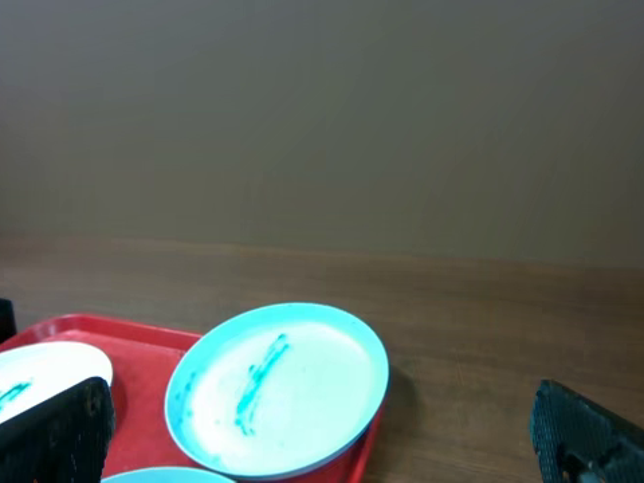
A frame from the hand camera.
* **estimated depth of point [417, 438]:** 331 millimetres
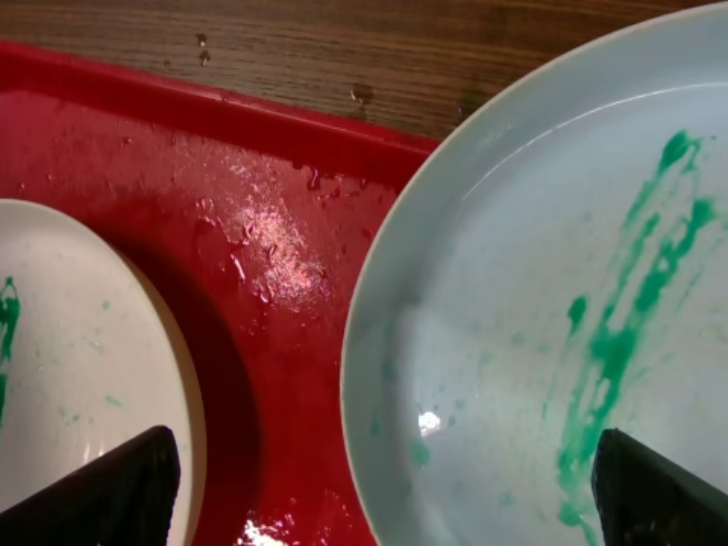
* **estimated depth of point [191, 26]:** 198 millimetres
